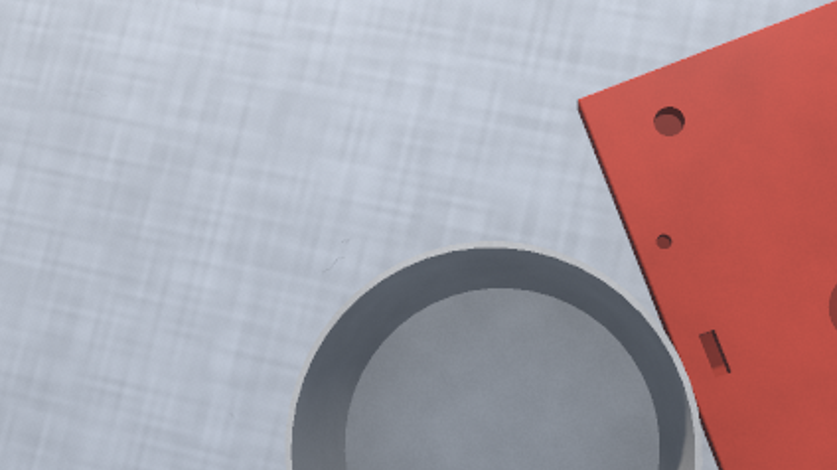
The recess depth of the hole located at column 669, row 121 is 0.007 m.
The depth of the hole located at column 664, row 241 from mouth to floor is 0.005 m.
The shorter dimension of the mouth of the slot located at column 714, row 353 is 0.005 m.
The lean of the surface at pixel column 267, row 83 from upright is 90°.
